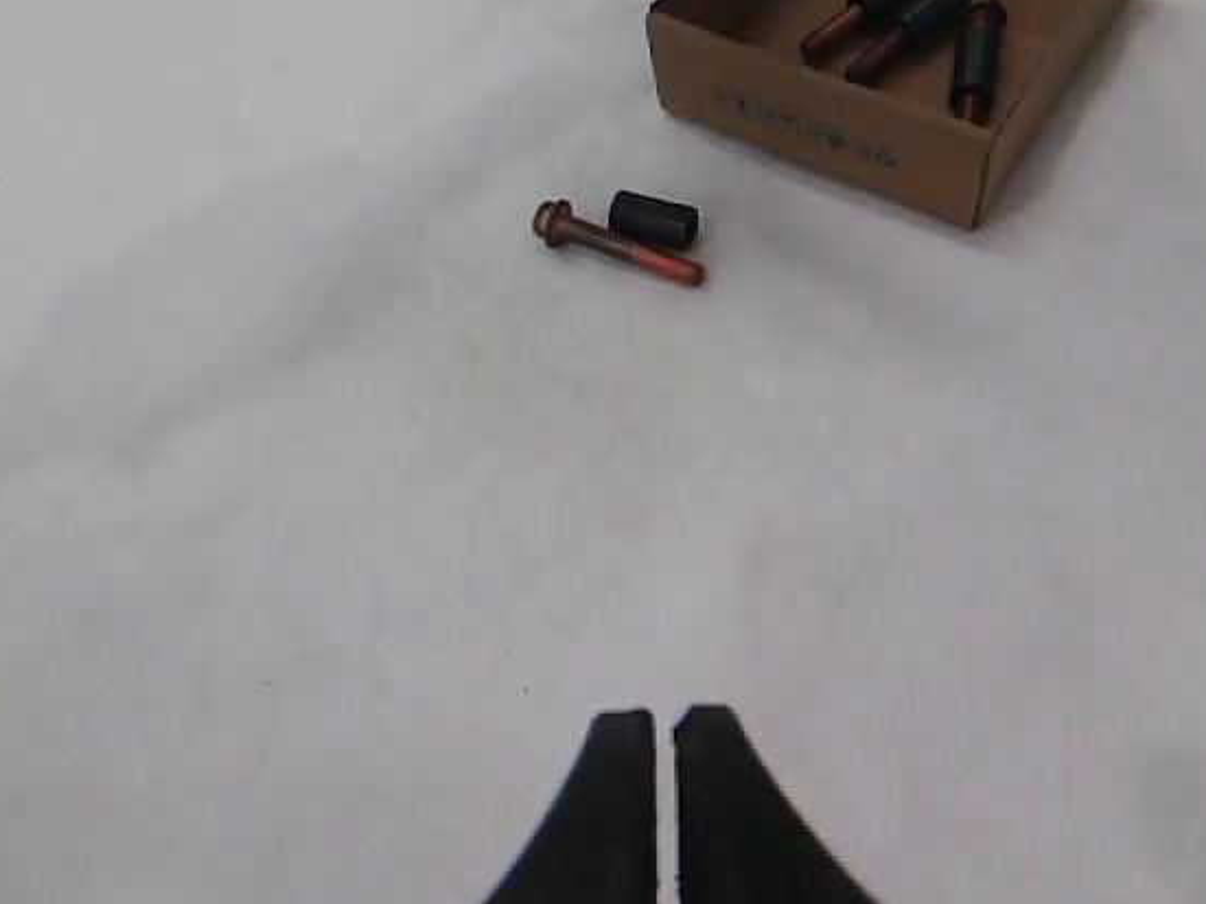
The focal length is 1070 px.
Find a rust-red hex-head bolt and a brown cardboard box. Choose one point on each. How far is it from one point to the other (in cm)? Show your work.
Rust-red hex-head bolt: at (559, 228), depth ≈ 44.2 cm
Brown cardboard box: at (778, 108), depth ≈ 42.8 cm
Difference across the image ≈ 9.9 cm
Depth difference = 44.2 − 42.8 = 1.4 cm
Straight-line distance = √(difference across the image² + depth difference²) = √(9.9² + 1.4²) = 10.0 cm
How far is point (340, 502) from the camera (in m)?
0.413
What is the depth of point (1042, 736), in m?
0.338
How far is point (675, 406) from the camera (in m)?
0.412
